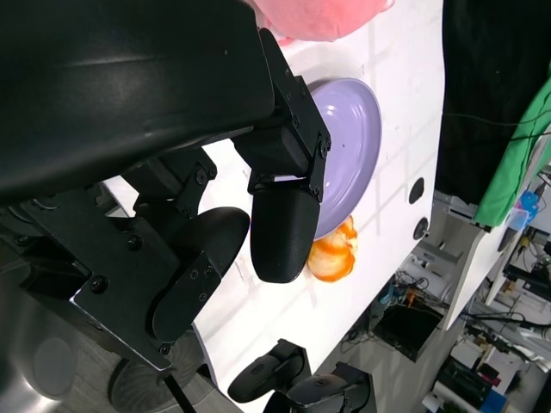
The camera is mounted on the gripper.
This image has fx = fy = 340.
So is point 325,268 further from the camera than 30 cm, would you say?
Yes.
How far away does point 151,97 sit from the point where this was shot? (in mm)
I'd say 60 mm.
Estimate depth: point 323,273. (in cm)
It's roughly 47.4 cm from the lens.
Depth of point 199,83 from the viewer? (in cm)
It's 6.9 cm away.
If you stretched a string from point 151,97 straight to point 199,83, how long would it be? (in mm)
Approximately 13 mm.
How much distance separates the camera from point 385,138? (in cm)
I'd estimate 51.9 cm.
